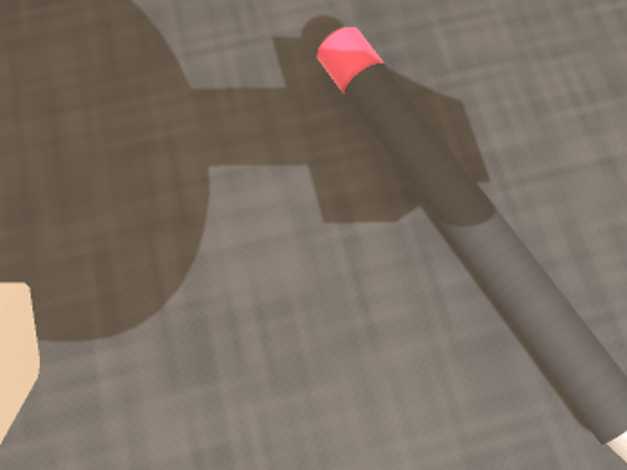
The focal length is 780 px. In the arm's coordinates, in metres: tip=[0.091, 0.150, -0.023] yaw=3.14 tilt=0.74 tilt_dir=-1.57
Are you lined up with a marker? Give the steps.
Marker: at (508, 270)
Going straight down, the gripper lands at: (371, 383)
Gap right in the picture: about 0.029 m
Gap up in the picture: about 0.021 m
Picture right, in the arm's axes = (cos(yaw), sin(yaw)) = (cos(3.14), sin(3.14)) = (-1.000, 0.002)
Picture up, in the arm's axes = (-sin(yaw), cos(yaw)) = (-0.002, -1.000)
Move = gap right * picture right + gap up * picture up = 0.029 * (-1.000, 0.002) + 0.021 * (-0.002, -1.000) = (-0.029, -0.021) m
New position = tip + move = (0.091, 0.150) + (-0.029, -0.021) = (0.062, 0.129) m
Distance to move = sqrt((-0.029)^2 + (-0.021)^2) = 0.036 m
Lined up (within 0.02 m)? 0.036 >= 0.02, so no
